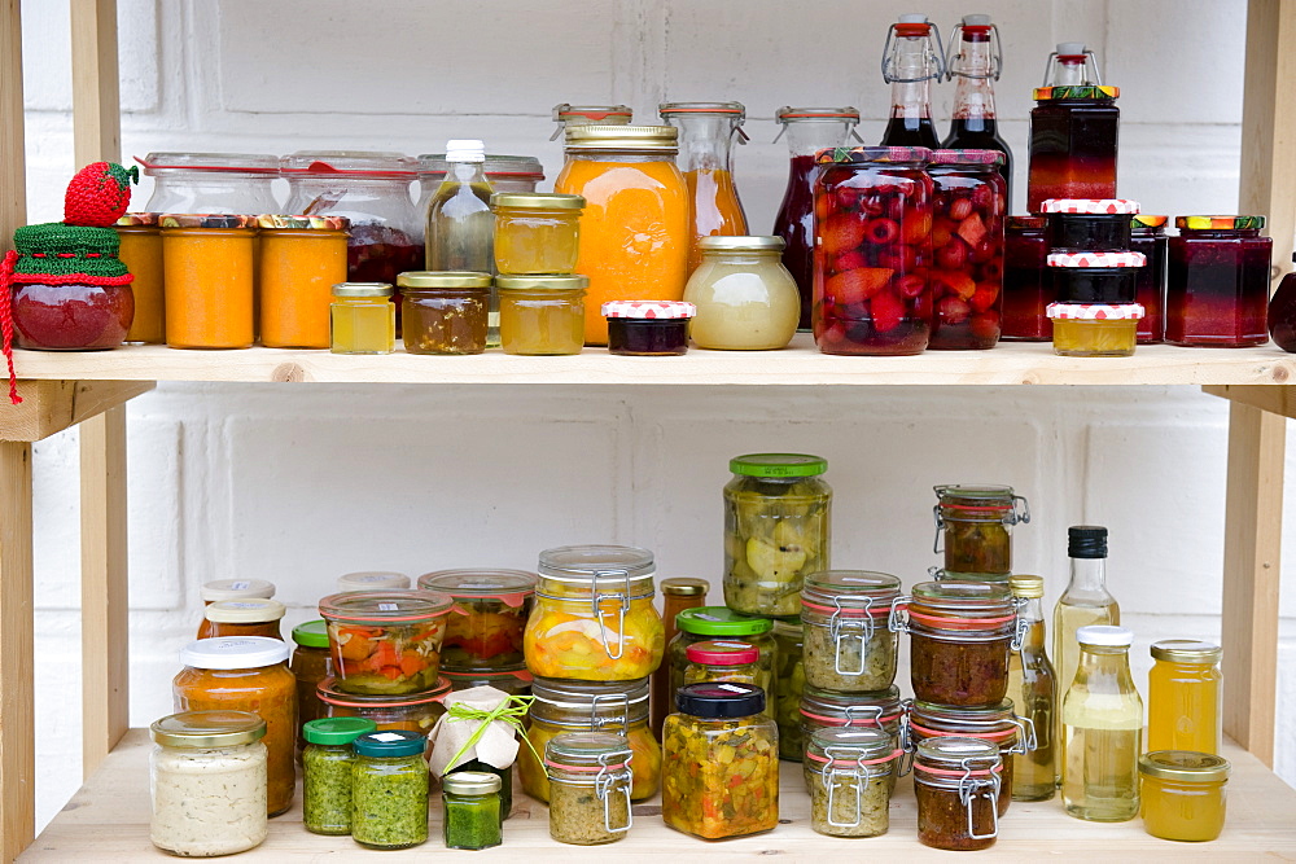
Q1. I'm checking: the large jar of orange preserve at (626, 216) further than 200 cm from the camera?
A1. no

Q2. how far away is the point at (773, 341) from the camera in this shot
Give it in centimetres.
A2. 164.2 cm

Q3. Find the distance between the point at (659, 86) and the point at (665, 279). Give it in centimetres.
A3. 31.0 cm

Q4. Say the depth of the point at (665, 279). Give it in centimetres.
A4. 166.3 cm

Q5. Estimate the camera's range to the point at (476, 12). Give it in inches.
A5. 75.0 in

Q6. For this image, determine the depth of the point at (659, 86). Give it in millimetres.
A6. 1905 mm

